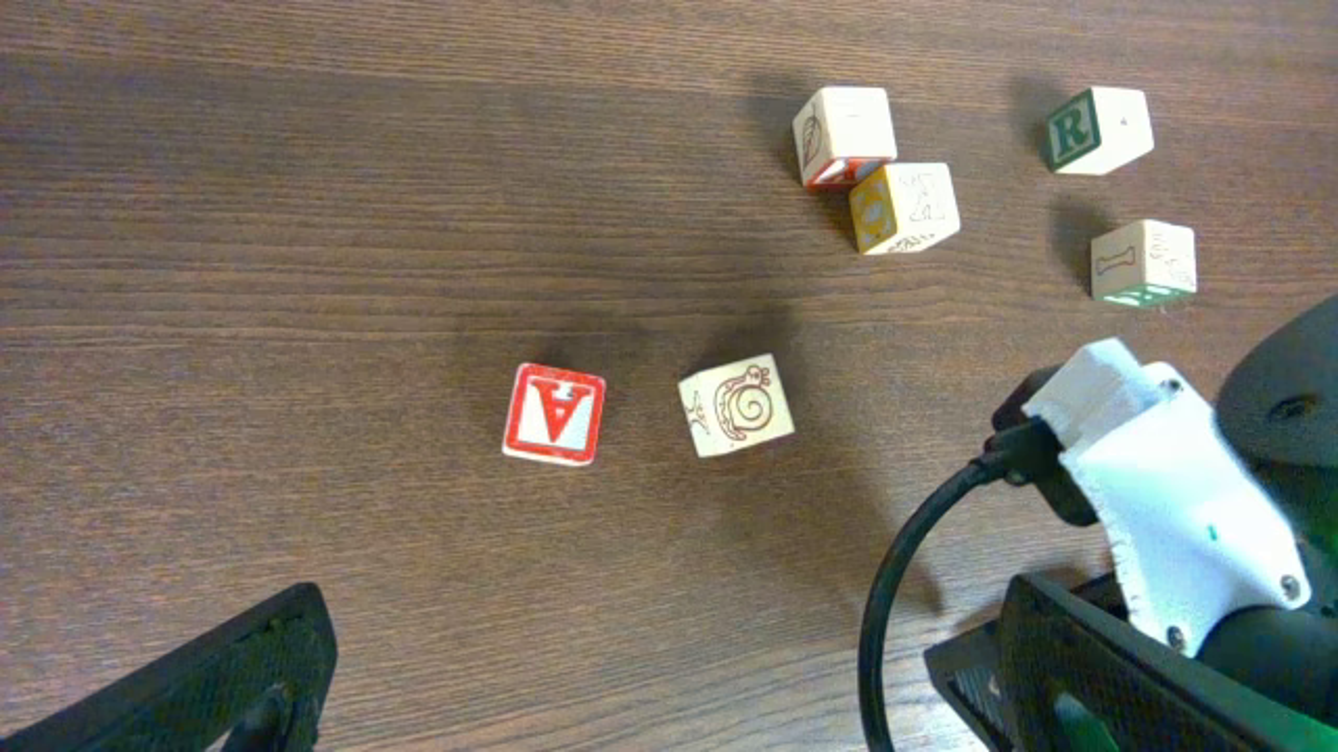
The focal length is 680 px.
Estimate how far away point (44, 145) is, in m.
0.229
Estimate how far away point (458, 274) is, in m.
0.257
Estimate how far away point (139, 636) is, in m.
0.214
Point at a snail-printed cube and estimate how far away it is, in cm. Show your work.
Location: (732, 395)
Edges: (688, 420), (783, 391)
Span in pixels = sqrt((783 - 688)**2 + (420 - 391)**2) = 99 px
Physical span ~ 3.6 cm
Distance from the camera = focal length * physical span / span in pixels = 680 * 3.6 / 99 = 24.7 cm
